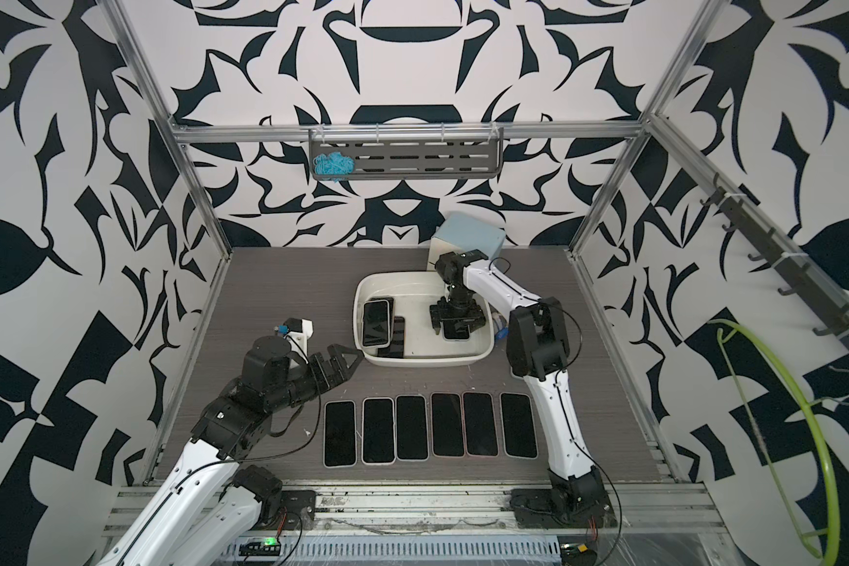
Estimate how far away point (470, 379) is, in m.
0.943
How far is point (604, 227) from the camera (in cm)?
112.0
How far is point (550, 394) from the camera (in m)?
0.653
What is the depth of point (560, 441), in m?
0.655
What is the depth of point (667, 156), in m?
0.874
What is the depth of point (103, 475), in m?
0.717
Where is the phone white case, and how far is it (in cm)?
(378, 413), 87.7 cm
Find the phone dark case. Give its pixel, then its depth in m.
(448, 439), 0.835 m
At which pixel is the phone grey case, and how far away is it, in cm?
(411, 442), 82.4 cm
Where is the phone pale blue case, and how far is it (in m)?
(340, 417), 0.868 m
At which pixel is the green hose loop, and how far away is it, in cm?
(720, 322), 72.3 cm
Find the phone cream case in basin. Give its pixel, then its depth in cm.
(376, 313), 106.1 cm
